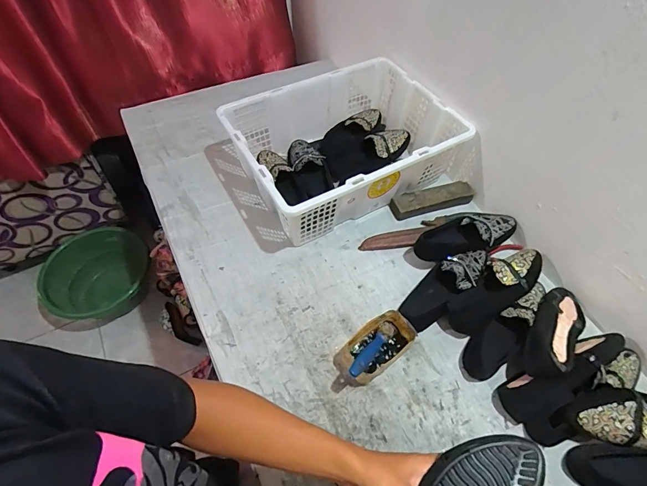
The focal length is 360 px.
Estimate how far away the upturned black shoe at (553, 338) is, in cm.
64.5
